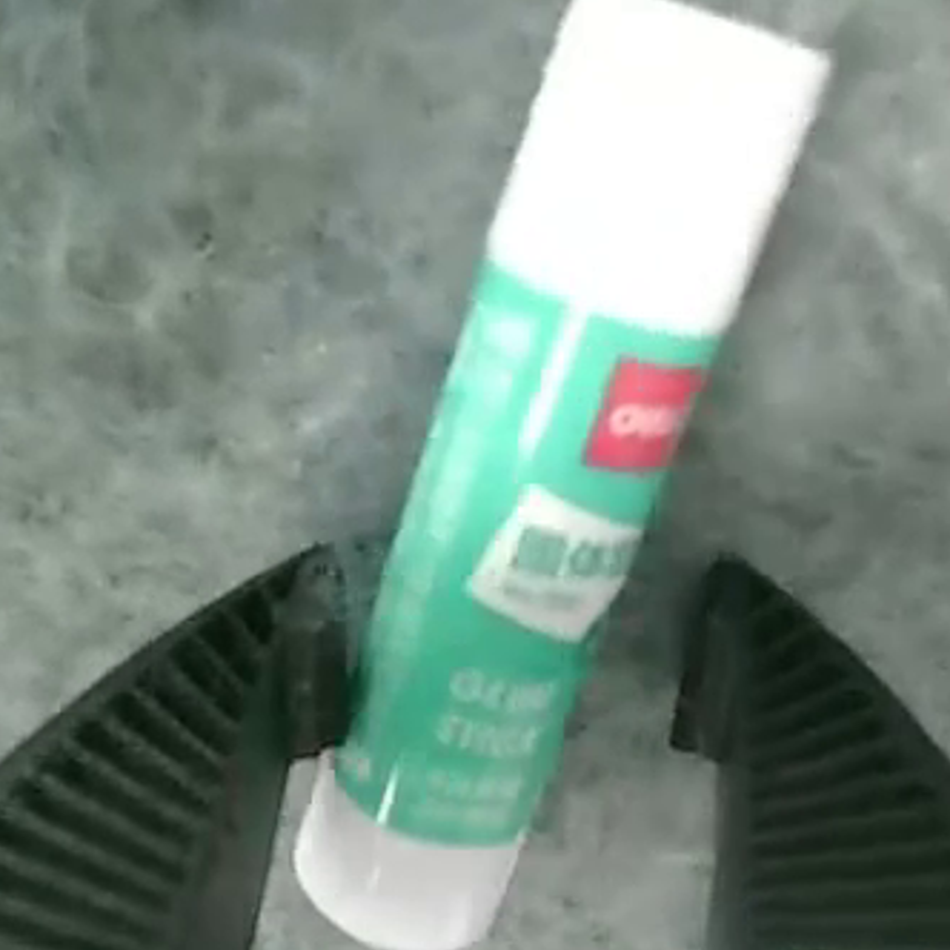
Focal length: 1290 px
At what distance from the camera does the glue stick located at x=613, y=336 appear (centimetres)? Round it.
11 centimetres

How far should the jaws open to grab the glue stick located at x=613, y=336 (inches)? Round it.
1 inch

